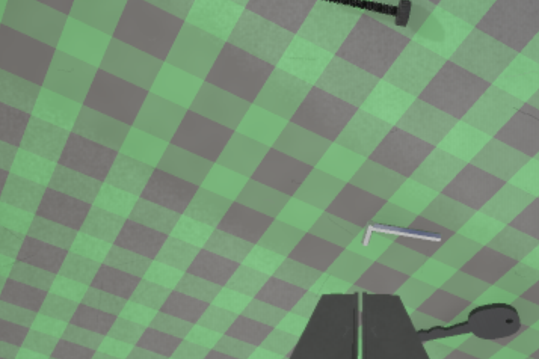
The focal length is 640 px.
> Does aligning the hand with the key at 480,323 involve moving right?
Yes
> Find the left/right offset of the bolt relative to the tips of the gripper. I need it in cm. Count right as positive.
+0.4
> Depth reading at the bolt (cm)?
22.6
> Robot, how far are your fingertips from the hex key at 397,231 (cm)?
16.4
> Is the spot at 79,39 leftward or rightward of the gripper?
left
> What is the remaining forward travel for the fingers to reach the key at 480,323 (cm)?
12.1
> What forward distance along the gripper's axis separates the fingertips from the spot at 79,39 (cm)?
12.7
